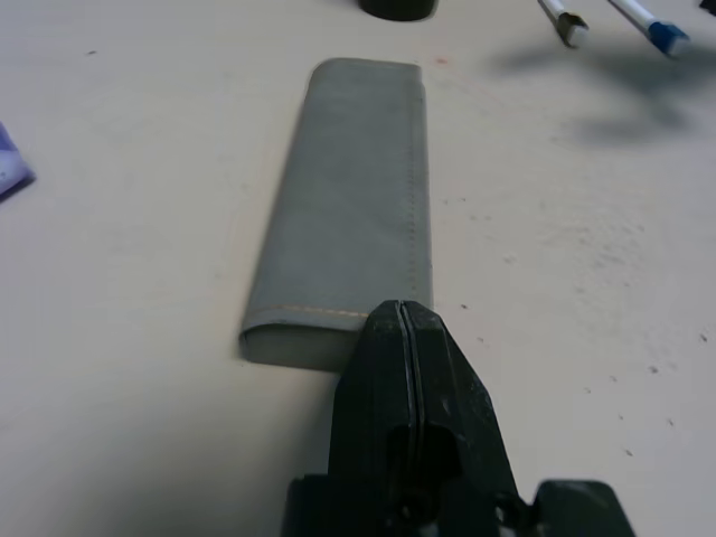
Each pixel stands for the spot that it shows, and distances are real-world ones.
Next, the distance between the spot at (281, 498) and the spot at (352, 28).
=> about 28.9 cm
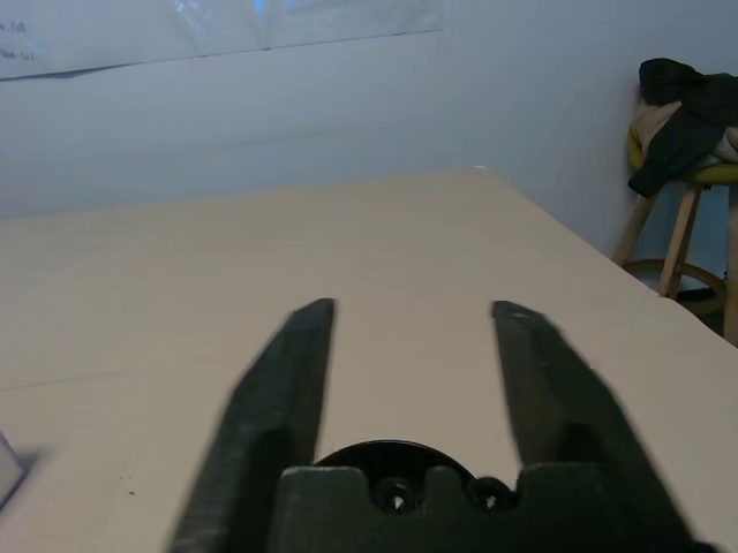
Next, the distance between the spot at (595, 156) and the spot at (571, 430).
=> about 164.1 cm
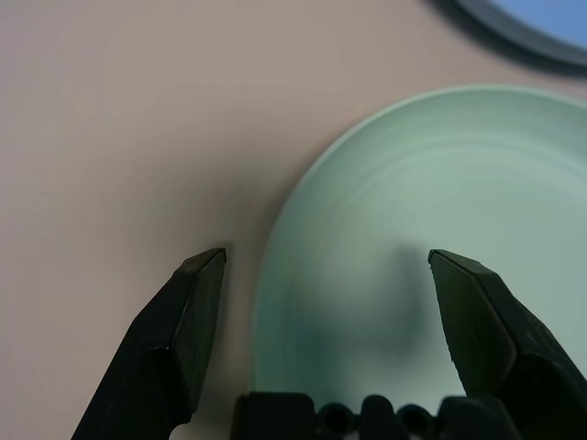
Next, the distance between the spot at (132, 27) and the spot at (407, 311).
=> about 17.2 cm
